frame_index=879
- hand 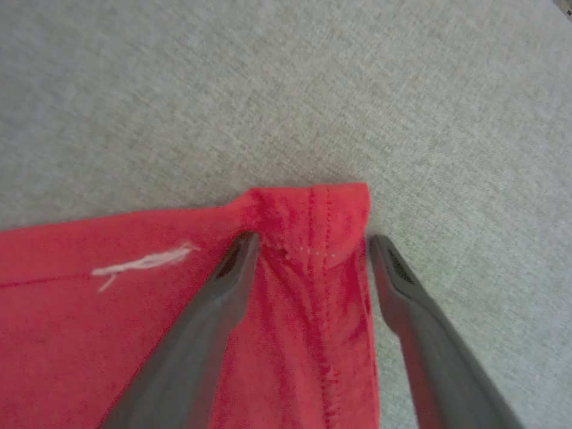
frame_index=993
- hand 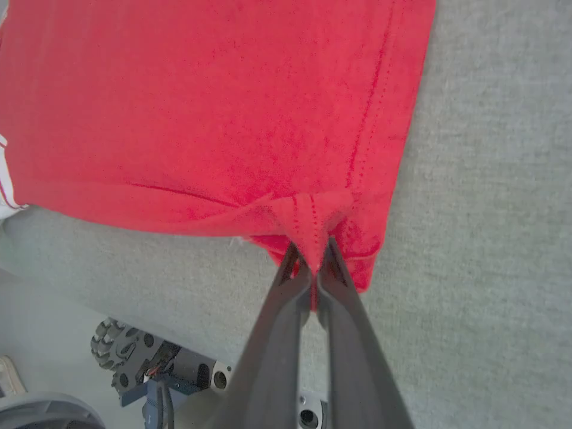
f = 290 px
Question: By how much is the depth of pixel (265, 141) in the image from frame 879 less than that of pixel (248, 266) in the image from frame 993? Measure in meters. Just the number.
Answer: 0.071

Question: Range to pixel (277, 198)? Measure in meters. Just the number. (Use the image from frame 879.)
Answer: 0.091

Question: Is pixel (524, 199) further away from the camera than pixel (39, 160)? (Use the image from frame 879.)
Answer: yes

